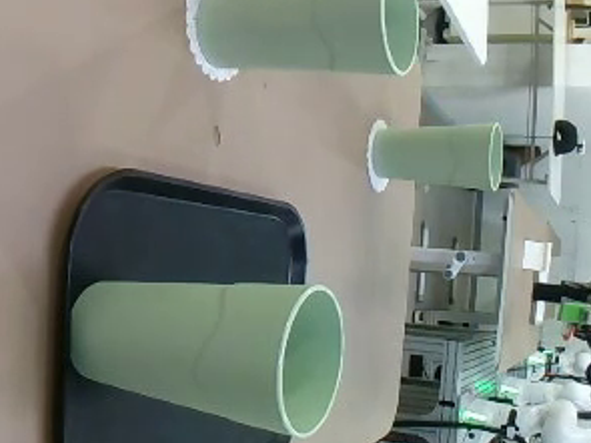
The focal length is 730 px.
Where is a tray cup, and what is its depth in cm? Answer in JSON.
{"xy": [209, 353], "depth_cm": 38.4}
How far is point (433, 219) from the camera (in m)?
4.453
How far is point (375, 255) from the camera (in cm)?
97.4
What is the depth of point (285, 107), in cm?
68.7
